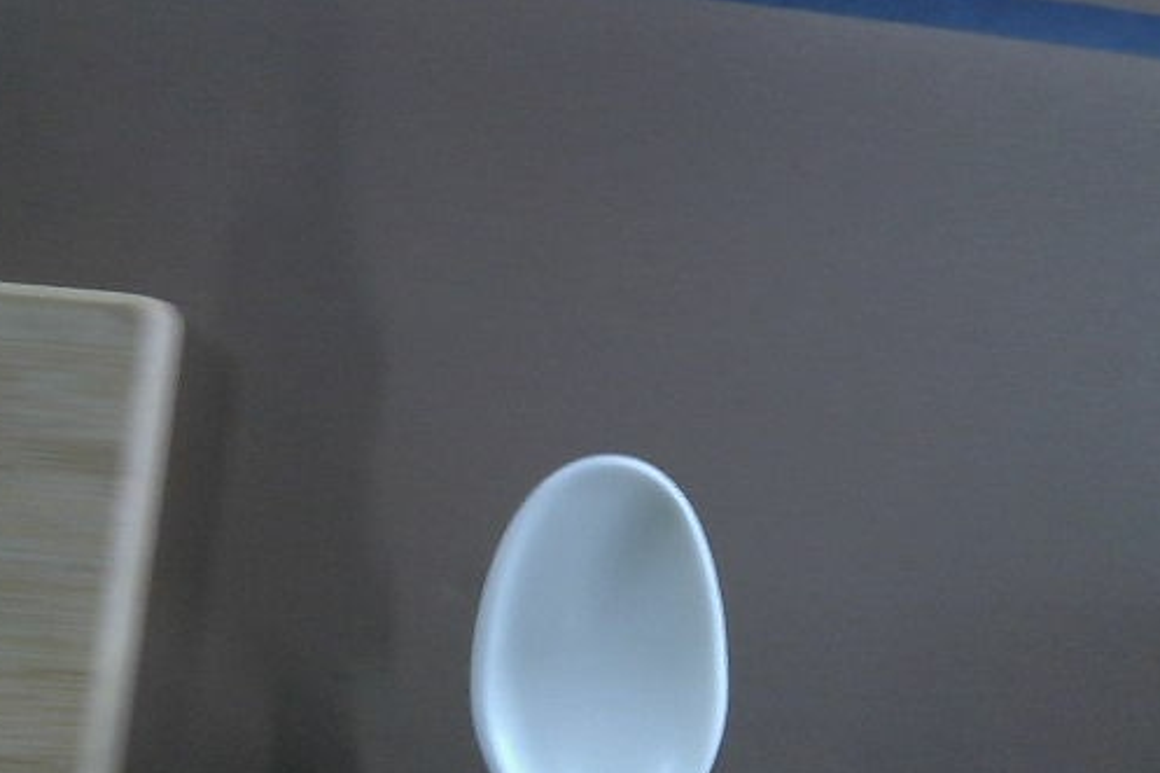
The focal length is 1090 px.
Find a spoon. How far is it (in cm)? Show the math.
Pixel: (601, 641)
Endpoints: (474, 712), (724, 712)
Span in pixels = 724 − 474 = 250 px
Real span ≈ 3.6 cm
Distance from the camera = focal length × real span ÷ span in pixels = 1090 × 3.6 ÷ 250 = 15.7 cm
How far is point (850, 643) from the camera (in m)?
0.226
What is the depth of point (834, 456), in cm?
22.7
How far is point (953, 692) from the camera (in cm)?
22.8
